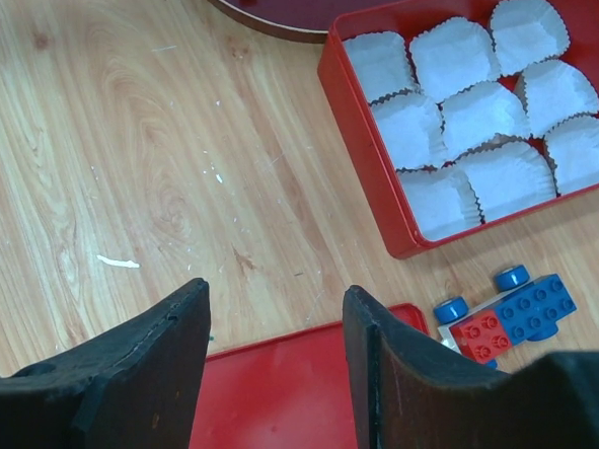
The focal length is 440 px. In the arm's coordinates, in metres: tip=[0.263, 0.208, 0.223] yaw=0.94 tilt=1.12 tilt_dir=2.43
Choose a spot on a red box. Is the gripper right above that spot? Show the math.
Red box: at (596, 55)
Where the gripper would land: (246, 319)
Offset right in the image ≈ 0.319 m
Offset up in the image ≈ 0.241 m
Image right, in the arm's axes = (cos(yaw), sin(yaw)) = (cos(0.94), sin(0.94)) = (0.590, 0.808)
Image up, in the arm's axes = (-sin(yaw), cos(yaw)) = (-0.808, 0.590)
Move = offset right · image right + offset up · image up = 0.319 · (0.590, 0.808) + 0.241 · (-0.808, 0.590) = (-0.007, 0.400) m
New position = tip + move = (0.263, 0.208) + (-0.007, 0.400) = (0.256, 0.608) m
Distance to move = √((-0.007)² + 0.400²) = 0.400 m
Lined up (within 0.02 m)? 0.400 ≥ 0.02, so no
